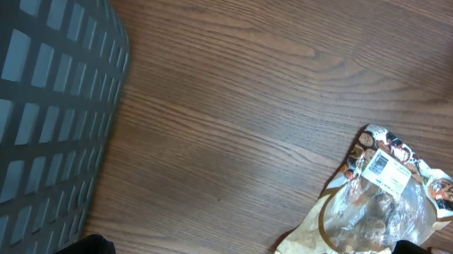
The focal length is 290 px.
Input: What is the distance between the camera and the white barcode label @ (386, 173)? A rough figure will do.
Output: The camera is 35 centimetres from the white barcode label @ (386, 173).
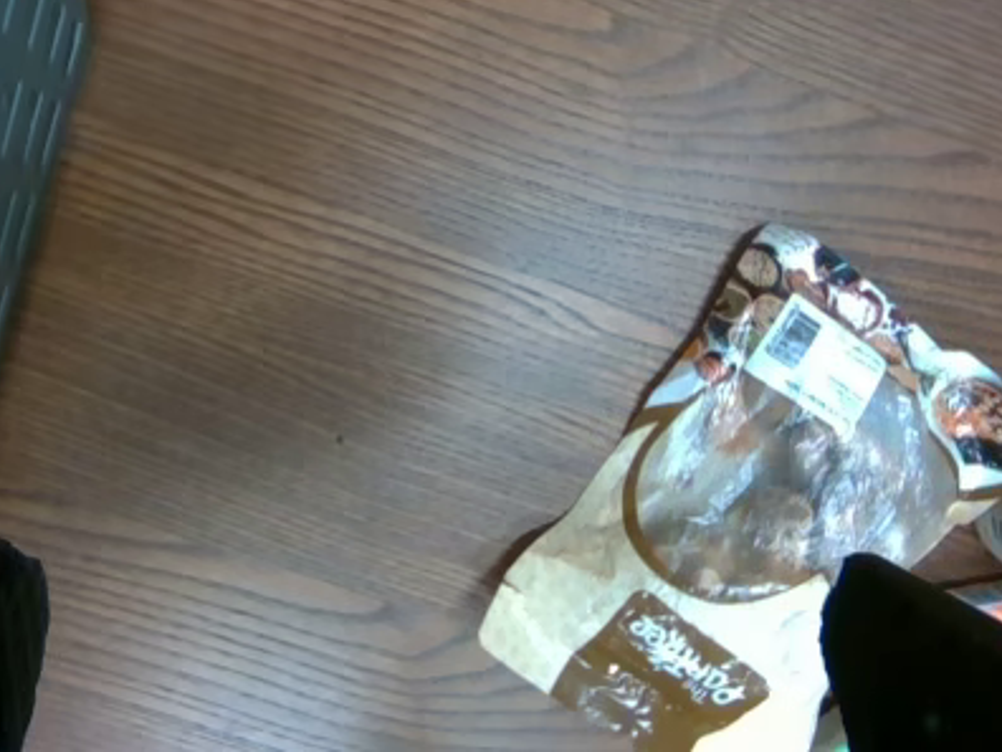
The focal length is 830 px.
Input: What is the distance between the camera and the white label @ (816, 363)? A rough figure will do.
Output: The camera is 35 centimetres from the white label @ (816, 363).
